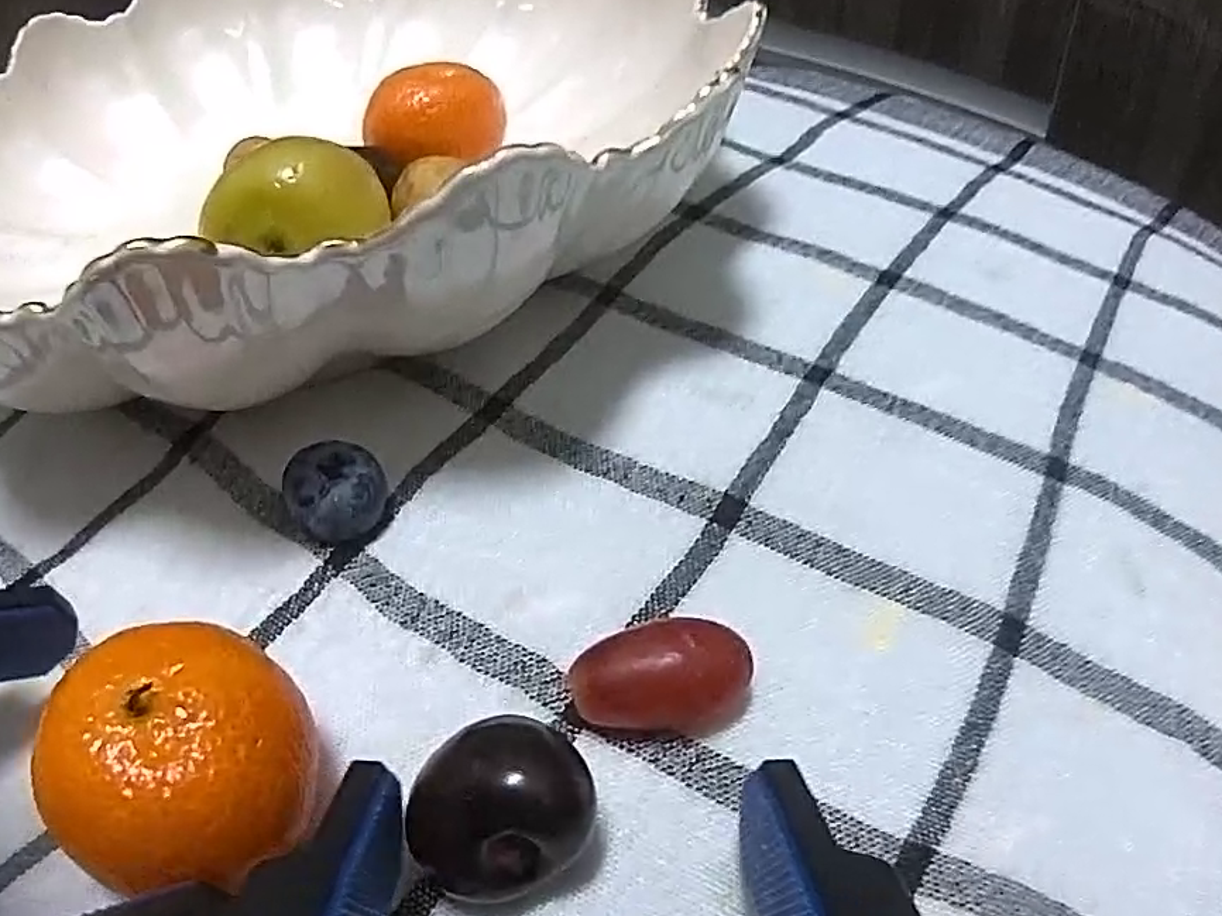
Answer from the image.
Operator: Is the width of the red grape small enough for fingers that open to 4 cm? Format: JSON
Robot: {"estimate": true}
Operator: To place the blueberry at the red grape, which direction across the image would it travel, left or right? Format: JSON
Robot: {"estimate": "right"}
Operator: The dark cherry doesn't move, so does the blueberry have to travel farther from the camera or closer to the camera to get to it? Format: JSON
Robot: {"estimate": "closer"}
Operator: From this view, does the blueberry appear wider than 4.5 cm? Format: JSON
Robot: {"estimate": false}
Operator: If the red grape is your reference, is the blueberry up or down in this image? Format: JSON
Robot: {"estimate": "up"}
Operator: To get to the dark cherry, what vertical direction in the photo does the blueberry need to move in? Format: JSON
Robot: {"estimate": "down"}
